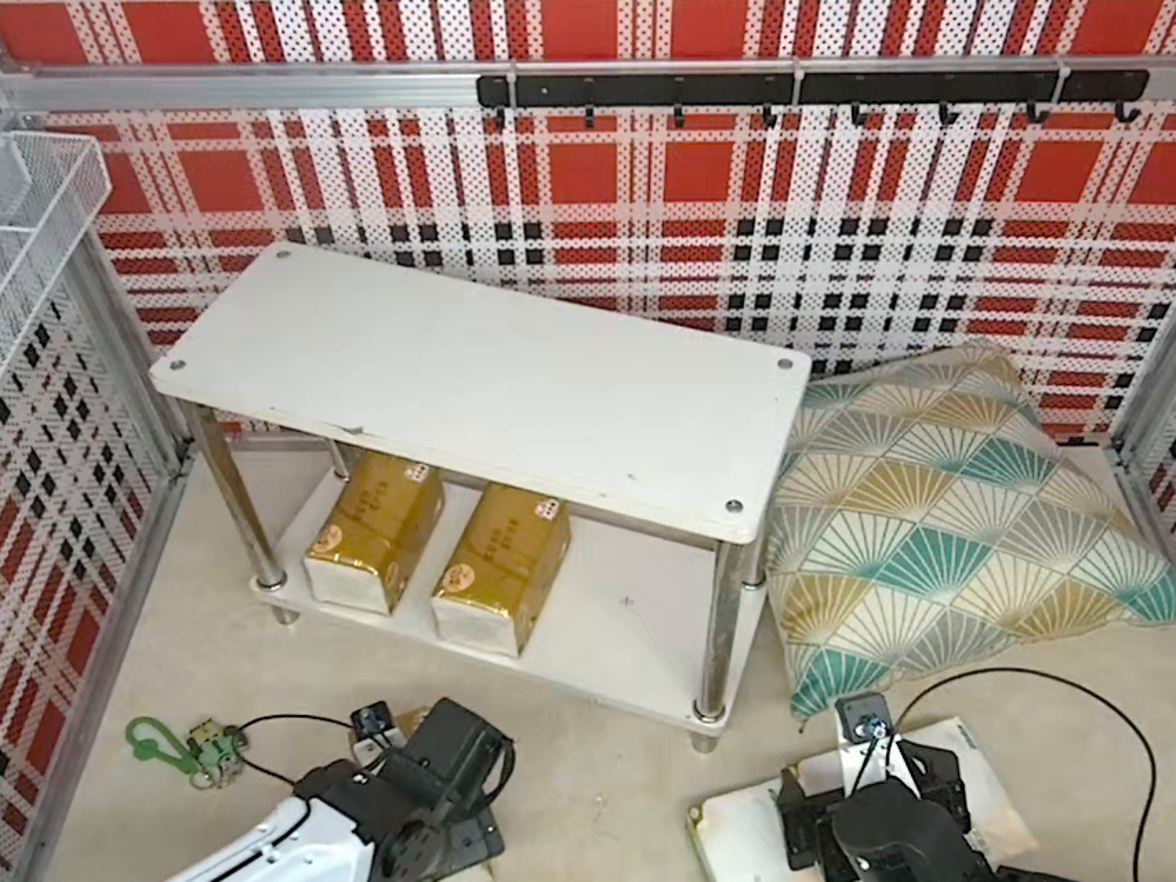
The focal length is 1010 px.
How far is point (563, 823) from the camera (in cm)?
92.7
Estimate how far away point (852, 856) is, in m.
0.62
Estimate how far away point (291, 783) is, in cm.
61.4
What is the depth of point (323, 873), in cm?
55.6
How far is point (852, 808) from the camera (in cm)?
64.4
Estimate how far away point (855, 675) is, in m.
0.90
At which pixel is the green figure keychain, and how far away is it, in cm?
(211, 755), 95.3 cm
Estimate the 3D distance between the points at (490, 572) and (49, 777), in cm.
50.3
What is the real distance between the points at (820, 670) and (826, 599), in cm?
6.6
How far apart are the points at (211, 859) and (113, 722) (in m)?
0.54
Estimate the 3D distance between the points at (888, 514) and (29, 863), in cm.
87.3
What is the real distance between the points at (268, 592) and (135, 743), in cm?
18.9
